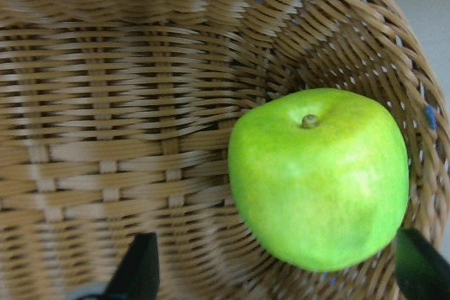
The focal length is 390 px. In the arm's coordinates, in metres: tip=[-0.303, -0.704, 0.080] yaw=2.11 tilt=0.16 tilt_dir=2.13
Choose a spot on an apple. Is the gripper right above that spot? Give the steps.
Apple: at (320, 177)
Where the gripper would land: (274, 238)
Gap right in the picture ~ 0.016 m
Gap up in the picture ~ 0.027 m
Picture right, in the arm's axes = (cos(yaw), sin(yaw)) = (cos(2.11), sin(2.11)) = (-0.513, 0.858)
Picture up, in the arm's axes = (-sin(yaw), cos(yaw)) = (-0.858, -0.513)
Move = gap right * picture right + gap up * picture up = 0.016 * (-0.513, 0.858) + 0.027 * (-0.858, -0.513) = (-0.031, 0.000) m
Target = tip + move = (-0.303, -0.704) + (-0.031, 0.000) = (-0.334, -0.704) m
Distance to move = sqrt((-0.031)**2 + 0.000**2) = 0.031 m
Lined up (within 0.02 m)? 0.031 >= 0.02, so no
